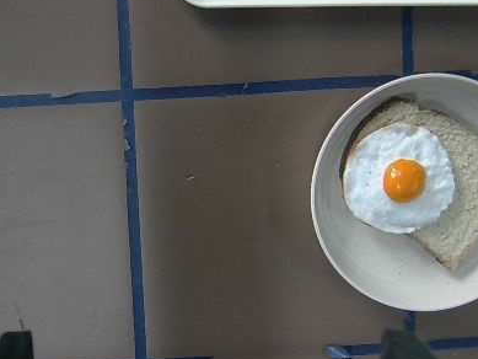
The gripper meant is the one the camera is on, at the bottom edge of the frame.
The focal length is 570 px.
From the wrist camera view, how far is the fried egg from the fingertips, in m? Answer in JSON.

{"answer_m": 0.348}

